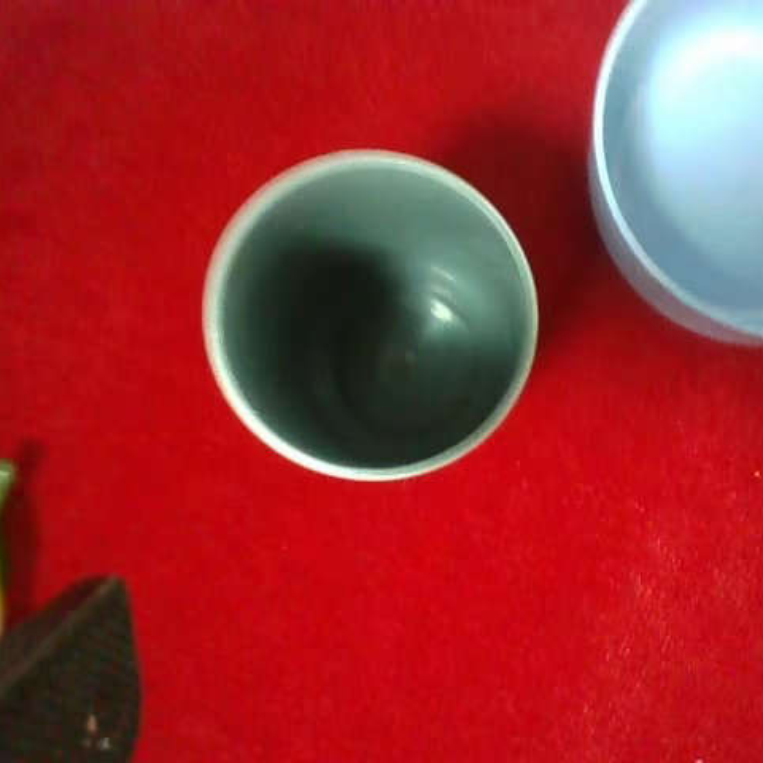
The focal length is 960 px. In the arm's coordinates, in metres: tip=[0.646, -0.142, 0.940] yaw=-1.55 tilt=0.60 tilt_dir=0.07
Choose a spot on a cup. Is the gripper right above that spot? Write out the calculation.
Cup: at (372, 312)
Where the gripper would land: (494, 598)
Offset right in the picture ≈ -0.037 m
Offset up in the picture ≈ 0.087 m
Picture right, in the arm's axes = (cos(yaw), sin(yaw)) = (cos(-1.55), sin(-1.55)) = (0.021, -1.000)
Picture up, in the arm's axes = (-sin(yaw), cos(yaw)) = (1.000, 0.021)
Move = offset right × picture right + offset up × picture up = -0.037 × (0.021, -1.000) + 0.087 × (1.000, 0.021) = (0.086, 0.039) m
Target = tip + move = (0.646, -0.142) + (0.086, 0.039) = (0.732, -0.103) m
Length of the move = √(0.086² + 0.039²) = 0.094 m
Lined up (within 0.02 m)? 0.094 ≥ 0.02, so no
